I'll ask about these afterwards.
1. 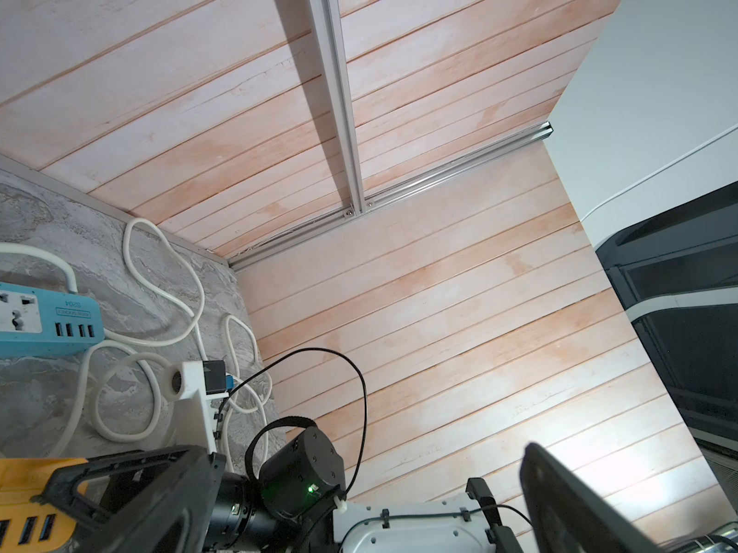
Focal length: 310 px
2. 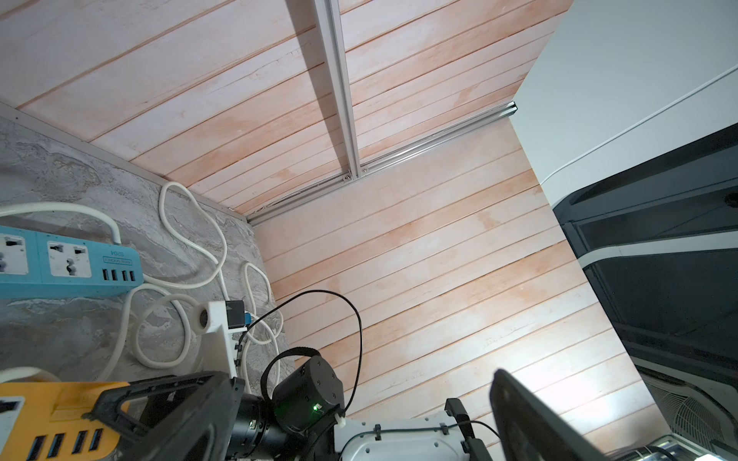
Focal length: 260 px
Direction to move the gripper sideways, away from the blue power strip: right.
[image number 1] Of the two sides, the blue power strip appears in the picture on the left.
